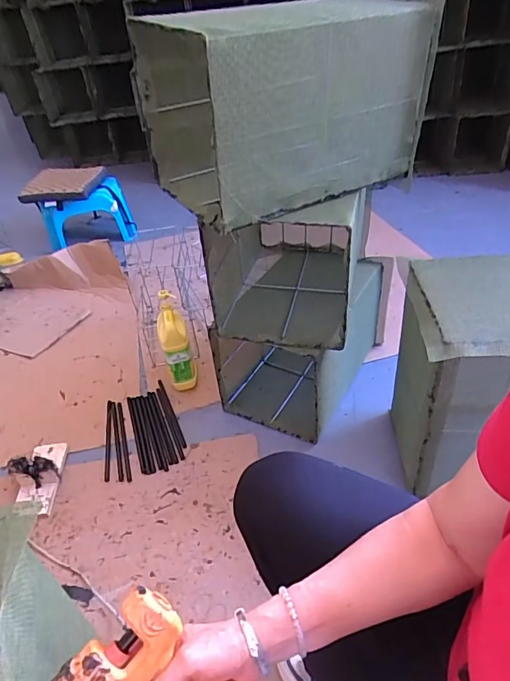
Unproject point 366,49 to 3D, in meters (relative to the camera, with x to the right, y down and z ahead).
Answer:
(0.169, -0.435, 0.728)

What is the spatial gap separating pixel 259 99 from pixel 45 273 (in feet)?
4.252

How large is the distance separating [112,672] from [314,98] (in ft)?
2.481

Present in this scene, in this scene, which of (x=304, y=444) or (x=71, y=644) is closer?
(x=71, y=644)

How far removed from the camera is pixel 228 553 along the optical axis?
34.73 inches

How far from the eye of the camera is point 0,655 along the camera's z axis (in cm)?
42.2

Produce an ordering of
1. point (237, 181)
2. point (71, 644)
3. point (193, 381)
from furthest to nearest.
point (193, 381)
point (237, 181)
point (71, 644)

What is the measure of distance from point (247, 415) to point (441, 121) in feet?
5.951

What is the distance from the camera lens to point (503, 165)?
235.3 cm

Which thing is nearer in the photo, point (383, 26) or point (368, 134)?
point (383, 26)

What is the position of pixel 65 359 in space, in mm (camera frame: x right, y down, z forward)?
(-562, 59, 1393)

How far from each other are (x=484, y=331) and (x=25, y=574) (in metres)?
0.702

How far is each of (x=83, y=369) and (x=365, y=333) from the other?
31.54 inches

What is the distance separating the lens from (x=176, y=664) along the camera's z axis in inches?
14.02

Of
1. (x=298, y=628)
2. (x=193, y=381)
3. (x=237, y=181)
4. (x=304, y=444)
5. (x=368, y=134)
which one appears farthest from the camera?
(x=193, y=381)

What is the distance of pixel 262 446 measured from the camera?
3.587 feet

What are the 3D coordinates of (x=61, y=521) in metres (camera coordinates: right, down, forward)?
(-0.411, 0.384, 0.973)

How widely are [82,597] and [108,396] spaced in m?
0.538

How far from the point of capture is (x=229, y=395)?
1193 mm

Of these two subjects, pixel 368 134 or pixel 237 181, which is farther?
pixel 368 134

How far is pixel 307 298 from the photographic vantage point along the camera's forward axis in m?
1.069

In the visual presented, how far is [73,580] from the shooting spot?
0.868 metres

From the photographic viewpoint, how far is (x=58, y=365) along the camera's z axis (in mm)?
1375
